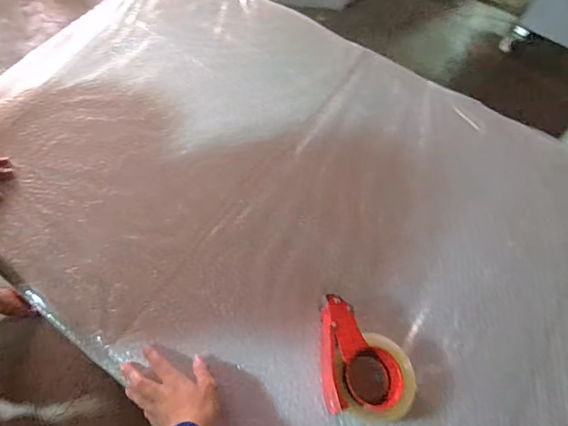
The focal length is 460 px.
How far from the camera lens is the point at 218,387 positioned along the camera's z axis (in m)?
0.66

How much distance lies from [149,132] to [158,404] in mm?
482

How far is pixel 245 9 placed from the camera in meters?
1.02

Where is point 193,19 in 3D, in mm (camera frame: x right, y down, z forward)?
(-201, -432, 991)

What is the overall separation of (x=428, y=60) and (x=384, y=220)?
1.82m

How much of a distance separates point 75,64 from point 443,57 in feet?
6.35

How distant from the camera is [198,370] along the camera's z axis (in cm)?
65.1

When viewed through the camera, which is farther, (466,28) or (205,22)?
(466,28)

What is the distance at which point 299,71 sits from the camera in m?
0.96

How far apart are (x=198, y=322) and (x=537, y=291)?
1.735ft

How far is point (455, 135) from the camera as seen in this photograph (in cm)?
88.9

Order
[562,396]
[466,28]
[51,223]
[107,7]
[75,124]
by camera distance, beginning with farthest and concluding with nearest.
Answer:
[466,28]
[107,7]
[75,124]
[51,223]
[562,396]

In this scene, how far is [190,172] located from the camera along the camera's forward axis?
0.81 m

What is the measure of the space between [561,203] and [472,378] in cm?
36.1

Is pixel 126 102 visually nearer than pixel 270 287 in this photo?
No

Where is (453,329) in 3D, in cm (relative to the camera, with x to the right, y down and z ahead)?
(25.5, 17.6, 71.9)

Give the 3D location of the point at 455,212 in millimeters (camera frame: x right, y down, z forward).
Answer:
(293, -1, 811)

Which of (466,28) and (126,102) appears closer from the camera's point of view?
(126,102)

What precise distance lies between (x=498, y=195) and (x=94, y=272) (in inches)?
27.44

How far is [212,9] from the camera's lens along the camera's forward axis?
1.01 m

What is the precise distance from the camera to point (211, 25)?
0.99 m

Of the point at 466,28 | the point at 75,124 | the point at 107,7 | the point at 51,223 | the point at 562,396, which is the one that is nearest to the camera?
the point at 562,396

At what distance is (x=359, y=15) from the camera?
2341mm
